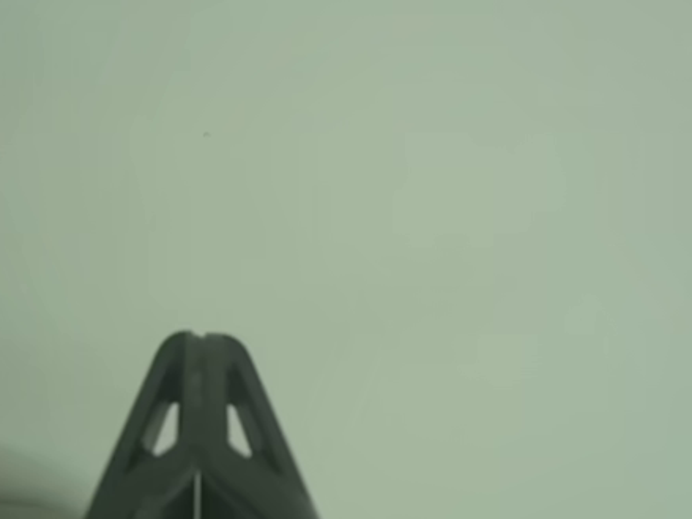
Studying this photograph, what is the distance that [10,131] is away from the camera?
1.821 feet

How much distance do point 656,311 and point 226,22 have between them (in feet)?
1.33

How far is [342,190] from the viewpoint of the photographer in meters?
0.60

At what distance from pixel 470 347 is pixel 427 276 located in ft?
0.26

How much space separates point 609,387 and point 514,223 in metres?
0.19

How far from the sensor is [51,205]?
0.59 m

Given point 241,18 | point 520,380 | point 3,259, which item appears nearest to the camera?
point 241,18

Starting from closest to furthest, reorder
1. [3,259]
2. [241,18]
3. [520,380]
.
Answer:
[241,18] < [3,259] < [520,380]

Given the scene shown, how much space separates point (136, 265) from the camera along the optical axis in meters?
0.62

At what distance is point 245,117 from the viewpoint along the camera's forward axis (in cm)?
56.6

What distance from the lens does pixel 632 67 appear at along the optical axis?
1.863 feet

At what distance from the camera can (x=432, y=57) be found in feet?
1.82

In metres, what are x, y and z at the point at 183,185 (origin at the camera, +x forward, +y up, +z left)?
(0.588, 0.058, 0.124)

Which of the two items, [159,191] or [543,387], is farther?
[543,387]

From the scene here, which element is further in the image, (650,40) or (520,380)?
(520,380)

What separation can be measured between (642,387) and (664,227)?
153 mm

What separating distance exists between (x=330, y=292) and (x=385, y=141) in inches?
5.27

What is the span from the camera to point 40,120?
55.4 cm

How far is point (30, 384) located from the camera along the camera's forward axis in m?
0.67

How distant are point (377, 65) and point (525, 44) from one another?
9.7 centimetres

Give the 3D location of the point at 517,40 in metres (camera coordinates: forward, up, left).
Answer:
(0.554, 0.145, -0.111)

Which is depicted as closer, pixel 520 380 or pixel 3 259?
pixel 3 259

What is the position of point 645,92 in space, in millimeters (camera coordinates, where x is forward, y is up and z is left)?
(577, 112, -200)
